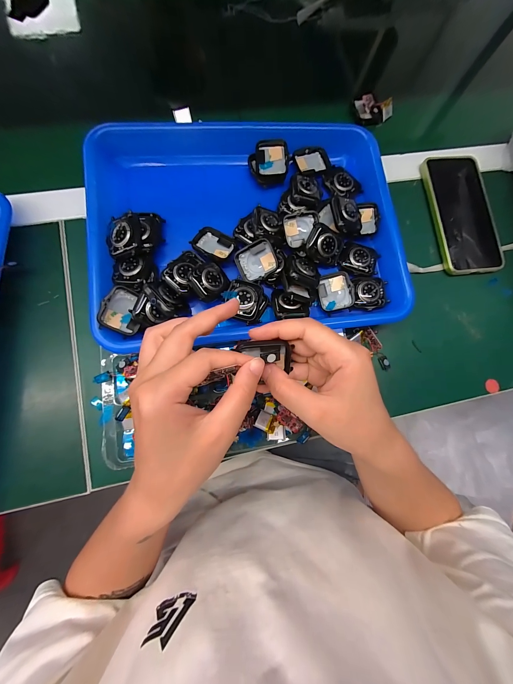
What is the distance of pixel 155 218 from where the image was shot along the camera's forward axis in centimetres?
27.6

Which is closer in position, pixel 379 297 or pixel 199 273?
pixel 199 273

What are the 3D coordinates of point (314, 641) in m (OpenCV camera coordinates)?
(0.035, 0.180, 0.157)

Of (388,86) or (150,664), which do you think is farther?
(388,86)

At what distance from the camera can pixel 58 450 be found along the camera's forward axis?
0.846 ft

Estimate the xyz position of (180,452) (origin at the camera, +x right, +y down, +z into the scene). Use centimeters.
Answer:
(-4.5, 6.6, 15.6)

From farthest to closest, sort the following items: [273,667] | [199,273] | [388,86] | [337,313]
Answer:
[388,86], [337,313], [199,273], [273,667]

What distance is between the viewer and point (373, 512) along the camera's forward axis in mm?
273

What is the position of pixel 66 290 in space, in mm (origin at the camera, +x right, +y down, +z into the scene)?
(-204, -55, 282)

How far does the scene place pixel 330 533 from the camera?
22.7 centimetres

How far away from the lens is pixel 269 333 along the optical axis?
0.190 m

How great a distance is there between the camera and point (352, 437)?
0.595 feet

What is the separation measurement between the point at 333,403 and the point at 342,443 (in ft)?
0.105

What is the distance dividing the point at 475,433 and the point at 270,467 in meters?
0.428

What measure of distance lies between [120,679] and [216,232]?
1.150 feet

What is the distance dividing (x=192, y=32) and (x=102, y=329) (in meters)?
1.030

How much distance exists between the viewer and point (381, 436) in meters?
0.187

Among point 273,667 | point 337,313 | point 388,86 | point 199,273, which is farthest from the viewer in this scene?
point 388,86

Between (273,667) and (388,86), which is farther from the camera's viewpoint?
(388,86)

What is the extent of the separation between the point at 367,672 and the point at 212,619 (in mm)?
95

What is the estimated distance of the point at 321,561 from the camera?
7.99 inches

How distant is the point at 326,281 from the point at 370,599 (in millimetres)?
266

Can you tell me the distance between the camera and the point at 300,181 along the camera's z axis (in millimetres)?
295
